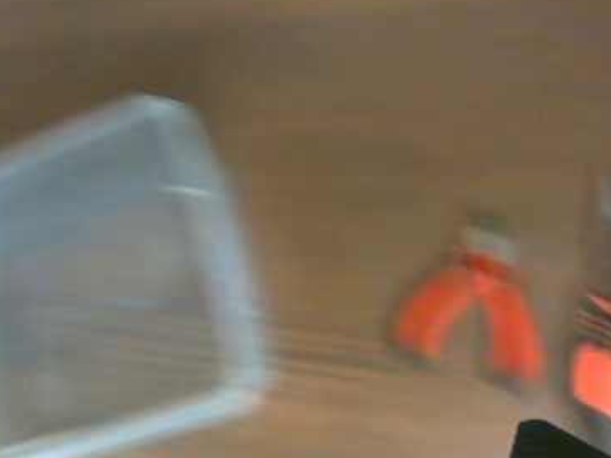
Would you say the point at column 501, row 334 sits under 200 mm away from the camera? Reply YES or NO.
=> NO
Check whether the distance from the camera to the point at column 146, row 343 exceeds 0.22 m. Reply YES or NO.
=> YES
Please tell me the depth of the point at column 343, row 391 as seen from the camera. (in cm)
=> It's 36.0 cm away.
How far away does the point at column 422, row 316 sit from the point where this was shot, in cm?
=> It's roughly 36.1 cm from the lens.
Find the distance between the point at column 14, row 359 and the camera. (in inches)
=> Roughly 16.0 in from the viewpoint.
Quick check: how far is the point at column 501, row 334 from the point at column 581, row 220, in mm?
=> My estimate is 87 mm.
